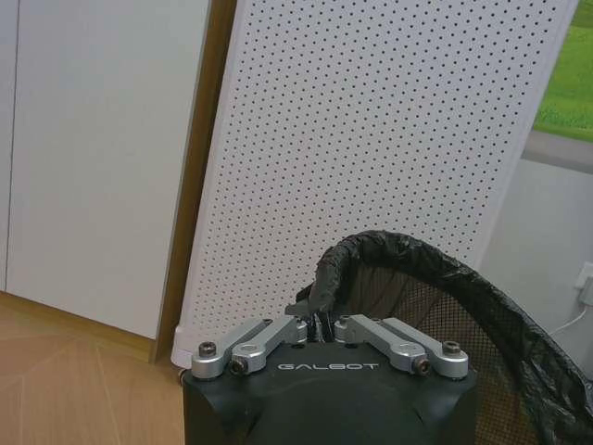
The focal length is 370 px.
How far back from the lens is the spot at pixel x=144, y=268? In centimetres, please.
Relative to the camera, the spot at pixel x=144, y=268 sits at a depth of 79.4 cm.
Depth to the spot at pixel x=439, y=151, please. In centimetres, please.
The distance between the lens and the spot at pixel x=439, y=151 is 63.0 cm.
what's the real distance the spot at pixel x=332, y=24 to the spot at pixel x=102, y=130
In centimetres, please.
The real-world distance between the spot at pixel x=332, y=24 and the spot at pixel x=102, y=130 is approximately 49.7 cm.
